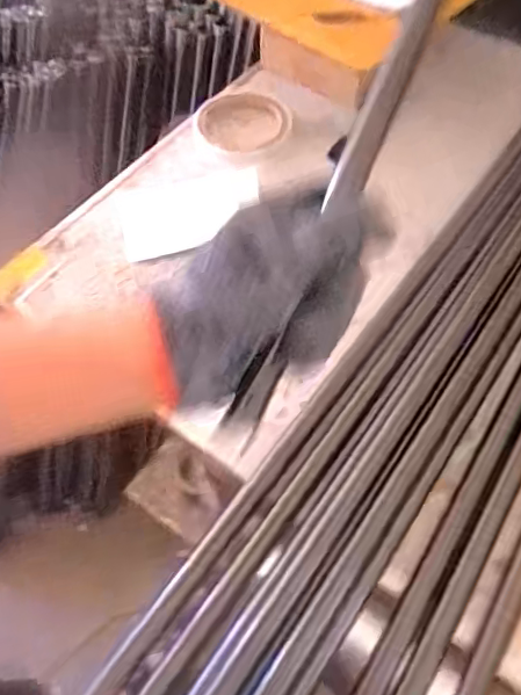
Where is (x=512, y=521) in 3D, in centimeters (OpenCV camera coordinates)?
(16.3, 11.1, 45.0)

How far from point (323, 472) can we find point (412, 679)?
127 mm

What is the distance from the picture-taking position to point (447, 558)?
0.439m

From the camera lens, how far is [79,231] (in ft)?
1.914

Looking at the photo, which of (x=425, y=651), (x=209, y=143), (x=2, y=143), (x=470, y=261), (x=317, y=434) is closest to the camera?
(x=425, y=651)

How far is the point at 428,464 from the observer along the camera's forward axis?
464mm

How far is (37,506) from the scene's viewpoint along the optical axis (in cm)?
128.5

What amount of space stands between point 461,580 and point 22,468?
103.9cm

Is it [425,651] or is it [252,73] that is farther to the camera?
[252,73]

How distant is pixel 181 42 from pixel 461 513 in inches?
29.04

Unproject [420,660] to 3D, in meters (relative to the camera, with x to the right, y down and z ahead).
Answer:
(0.091, 0.177, 0.406)

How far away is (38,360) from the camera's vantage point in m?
0.285

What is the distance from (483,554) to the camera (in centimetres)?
44.2

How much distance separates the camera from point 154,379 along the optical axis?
29.1 cm

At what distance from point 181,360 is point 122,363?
0.084 ft

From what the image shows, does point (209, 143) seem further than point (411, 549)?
Yes

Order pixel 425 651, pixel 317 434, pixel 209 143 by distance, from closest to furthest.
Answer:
pixel 425 651 < pixel 317 434 < pixel 209 143

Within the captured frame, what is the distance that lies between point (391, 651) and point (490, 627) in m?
0.063

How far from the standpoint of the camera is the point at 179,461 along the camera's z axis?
102.9cm

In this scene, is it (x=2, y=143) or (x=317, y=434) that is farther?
(x=2, y=143)

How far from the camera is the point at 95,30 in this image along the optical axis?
0.866 meters

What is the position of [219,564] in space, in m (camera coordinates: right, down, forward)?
(-0.027, 0.133, 0.433)

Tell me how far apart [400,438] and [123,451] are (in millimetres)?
923
